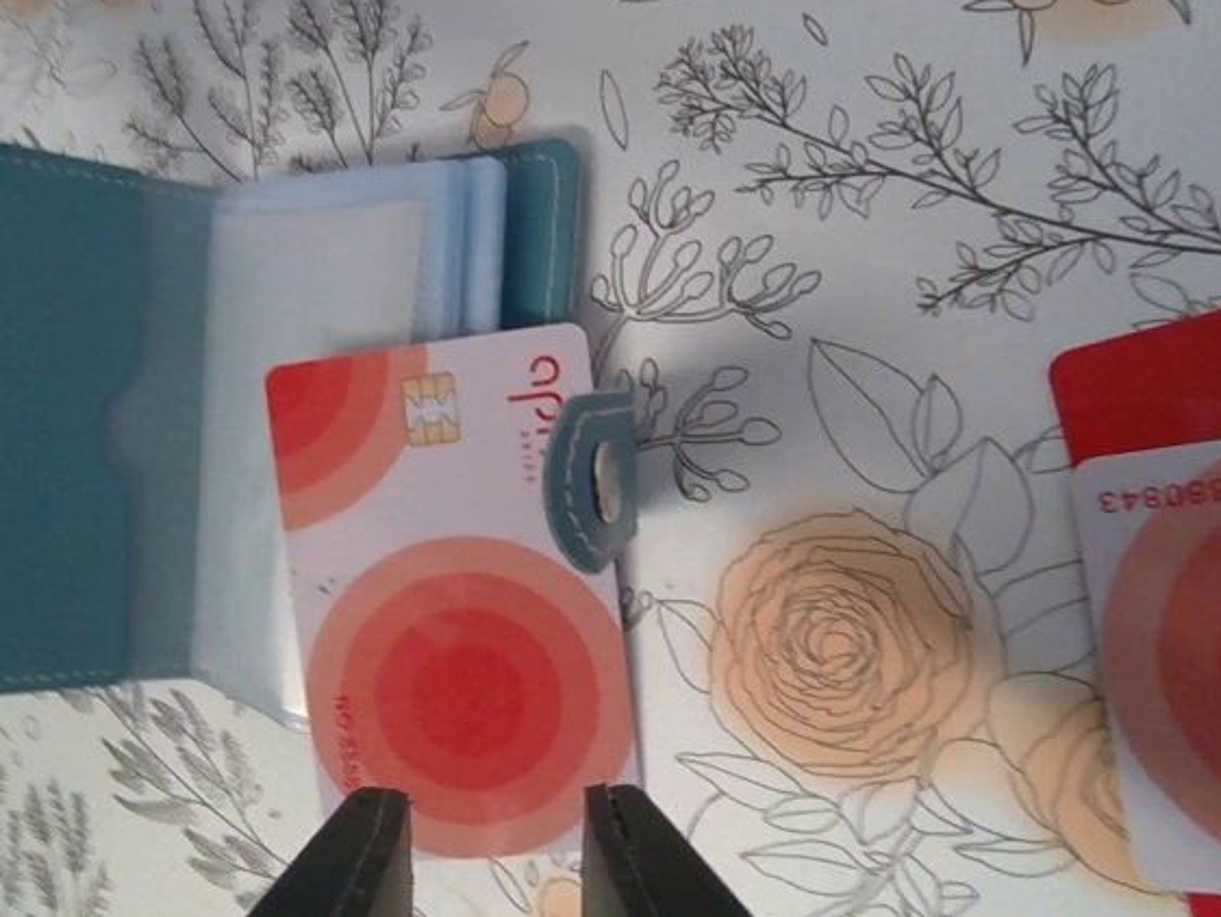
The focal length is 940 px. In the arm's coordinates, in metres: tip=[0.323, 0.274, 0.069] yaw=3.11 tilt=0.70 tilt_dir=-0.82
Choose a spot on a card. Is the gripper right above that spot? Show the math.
Card: at (470, 702)
Spot straight below the gripper: (711, 729)
Offset right in the image ~ -0.035 m
Offset up in the image ~ 0.003 m
Image right, in the arm's axes = (cos(yaw), sin(yaw)) = (cos(3.11), sin(3.11)) = (-1.000, 0.032)
Image up, in the arm's axes = (-sin(yaw), cos(yaw)) = (-0.032, -1.000)
Move = offset right * image right + offset up * image up = -0.035 * (-1.000, 0.032) + 0.003 * (-0.032, -1.000) = (0.035, -0.004) m
Goal = tip + move = (0.323, 0.274) + (0.035, -0.004) = (0.358, 0.270) m
Distance to move = sqrt(0.035**2 + (-0.004)**2) = 0.035 m
Lined up (within 0.02 m)? 0.035 >= 0.02, so no
